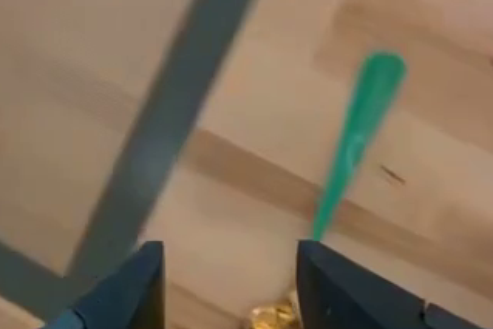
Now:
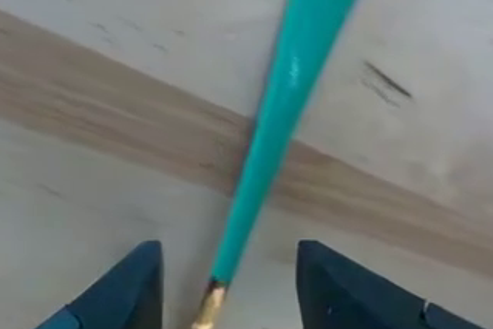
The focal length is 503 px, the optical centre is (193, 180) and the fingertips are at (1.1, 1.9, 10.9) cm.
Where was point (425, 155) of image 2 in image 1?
[417, 212]
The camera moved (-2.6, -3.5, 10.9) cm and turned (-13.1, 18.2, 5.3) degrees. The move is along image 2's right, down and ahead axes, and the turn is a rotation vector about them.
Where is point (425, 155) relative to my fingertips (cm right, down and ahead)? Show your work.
Match in image 1: (417, 212)
Lens distortion: small
Corrected for the turn = (417, 212) rotated by (13.1, -18.2, -5.3) degrees = (242, 85)
Disparity in x = 242 - 425 = -183 px
Pixels from centre = 242 - 193 = 49 px
Depth = (focal length * move right - pixels from centre * move ahead) / disparity = (503 * (-2.6) - 49 * 10.9) / (-183) = (-1307.8 - 534.1) / (-183) = -1841.9 / (-183) = 10.1 cm
Right of the camera = (x - centre x) * depth / focal length = (425 - 193) * 10.1 / 503 = 4.7 cm
Down from the camera = (y - centre y) * depth / focal length = (155 - 180) * 10.1 / 503 = -0.5 cm
From the fingertips = (right, down, depth) - fingertips = (4.7, -0.5, 10.1) - (1.1, 1.9, 10.9) = (3.6, -2.4, -0.8) cm
Is that point where the fingertips would close? no
